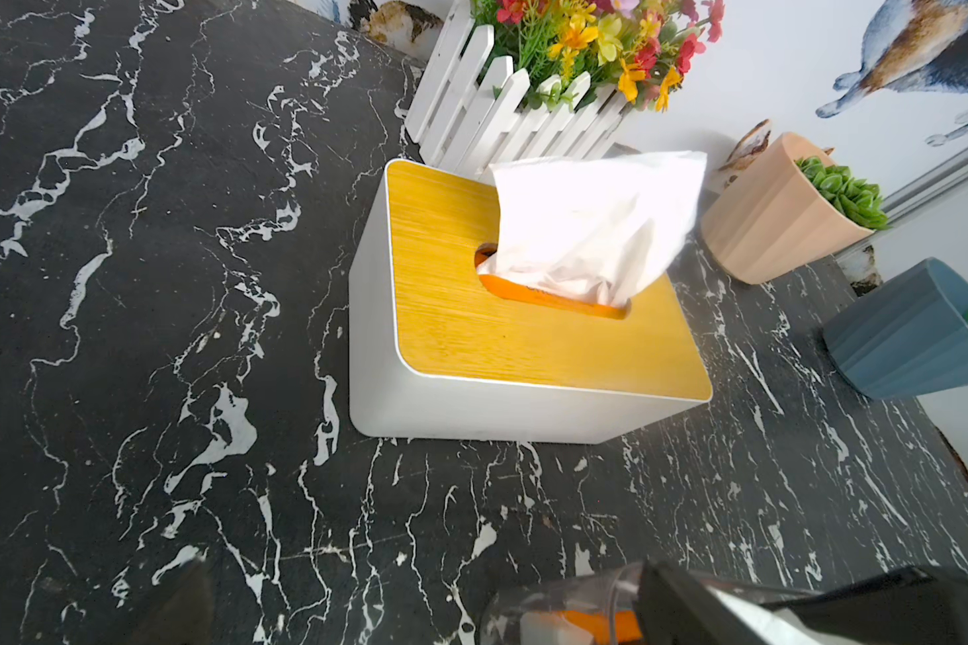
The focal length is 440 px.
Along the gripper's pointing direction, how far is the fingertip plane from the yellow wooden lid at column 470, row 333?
Around 0.129 m
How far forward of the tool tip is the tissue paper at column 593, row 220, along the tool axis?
Around 0.172 m
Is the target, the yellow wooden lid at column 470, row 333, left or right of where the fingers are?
Right
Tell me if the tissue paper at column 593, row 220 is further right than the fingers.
Yes
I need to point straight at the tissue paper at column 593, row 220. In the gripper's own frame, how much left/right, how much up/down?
Right by 0.086 m, then up by 0.031 m
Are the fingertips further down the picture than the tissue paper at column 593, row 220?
Yes
